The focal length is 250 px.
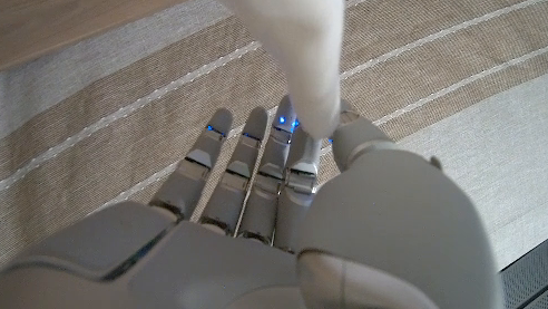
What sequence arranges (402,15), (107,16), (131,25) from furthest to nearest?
(402,15) → (131,25) → (107,16)

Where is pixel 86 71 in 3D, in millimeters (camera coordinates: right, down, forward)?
(-289, -115, 408)

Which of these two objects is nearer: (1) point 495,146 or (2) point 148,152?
(2) point 148,152

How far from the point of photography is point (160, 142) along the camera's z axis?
0.44 metres

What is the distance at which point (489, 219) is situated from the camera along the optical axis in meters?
0.61

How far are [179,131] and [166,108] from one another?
39 millimetres

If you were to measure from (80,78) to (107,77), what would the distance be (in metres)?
0.04

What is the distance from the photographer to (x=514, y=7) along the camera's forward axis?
0.57 meters

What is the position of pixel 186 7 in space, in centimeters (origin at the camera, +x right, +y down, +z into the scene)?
(-14.0, -21.7, 43.0)

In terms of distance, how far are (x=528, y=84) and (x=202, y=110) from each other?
0.77 m

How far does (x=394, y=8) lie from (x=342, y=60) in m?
0.15

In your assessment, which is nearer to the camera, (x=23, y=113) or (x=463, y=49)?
(x=23, y=113)

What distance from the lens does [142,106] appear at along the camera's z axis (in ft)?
1.40

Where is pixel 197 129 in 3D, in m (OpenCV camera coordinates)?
(-0.132, -0.038, 0.446)

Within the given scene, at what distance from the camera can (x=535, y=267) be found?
1278mm

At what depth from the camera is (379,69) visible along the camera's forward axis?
0.51m

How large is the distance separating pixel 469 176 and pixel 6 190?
0.91 meters

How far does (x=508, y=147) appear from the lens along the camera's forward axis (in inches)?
23.67

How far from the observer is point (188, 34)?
434mm

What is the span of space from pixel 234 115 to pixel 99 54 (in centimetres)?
21.8

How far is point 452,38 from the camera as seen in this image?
0.54 metres

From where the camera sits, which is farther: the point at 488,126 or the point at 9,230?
the point at 488,126

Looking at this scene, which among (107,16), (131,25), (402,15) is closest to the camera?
(107,16)
